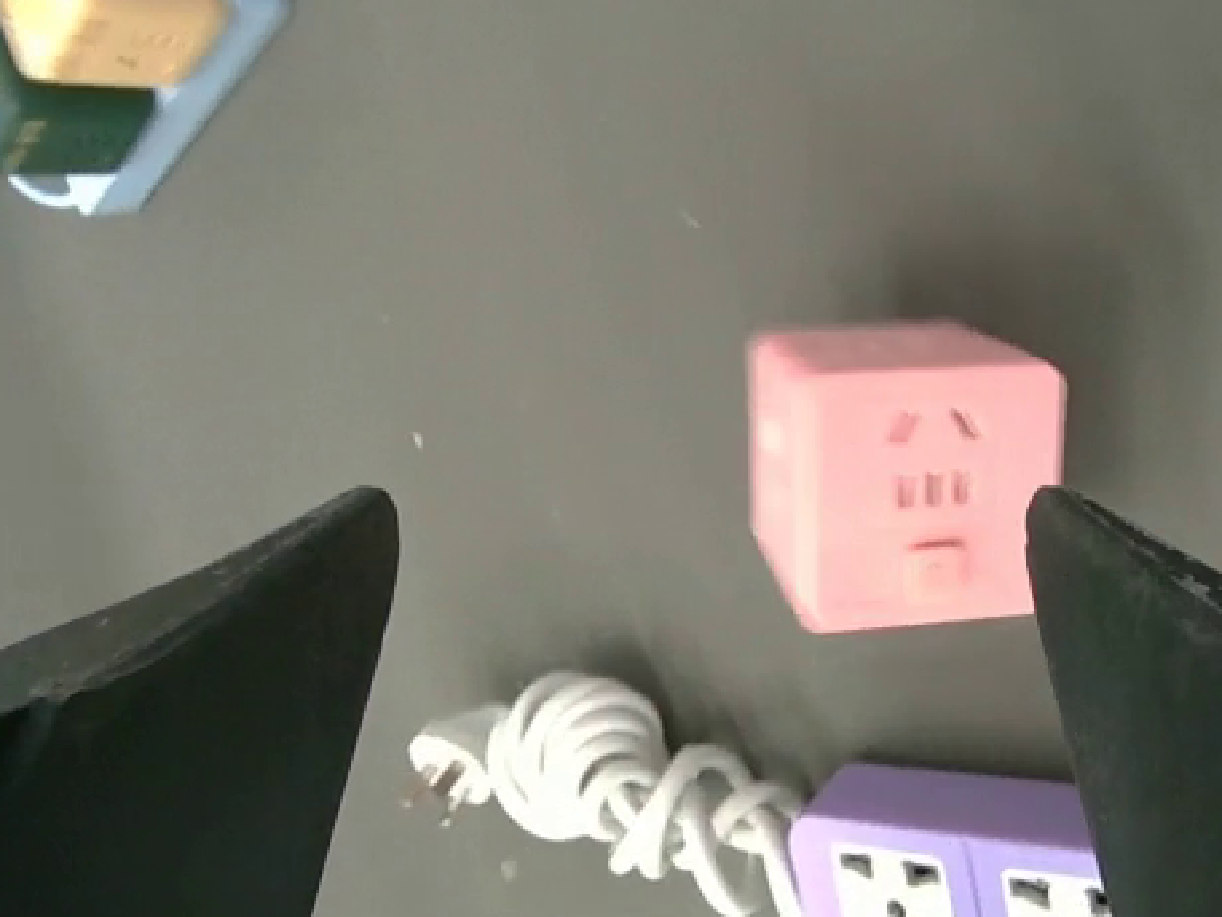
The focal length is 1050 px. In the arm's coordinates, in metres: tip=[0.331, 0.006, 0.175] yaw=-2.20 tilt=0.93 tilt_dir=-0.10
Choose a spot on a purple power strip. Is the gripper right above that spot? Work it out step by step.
Purple power strip: pixel (947, 880)
Going straight down, the gripper lands at: (957, 423)
Gap right in the picture ≈ -0.015 m
Gap up in the picture ≈ -0.134 m
Picture right, in the arm's axes = (cos(yaw), sin(yaw)) = (cos(-2.20), sin(-2.20)) = (-0.589, -0.808)
Picture up, in the arm's axes = (-sin(yaw), cos(yaw)) = (0.808, -0.589)
Move = gap right × picture right + gap up × picture up = -0.015 × (-0.589, -0.808) + (-0.134) × (0.808, -0.589) = (-0.099, 0.091) m
New position = tip + move = (0.331, 0.006) + (-0.099, 0.091) = (0.232, 0.097) m
Distance to move = √((-0.099)² + 0.091²) = 0.134 m
Lined up (within 0.02 m)? 0.134 ≥ 0.02, so no
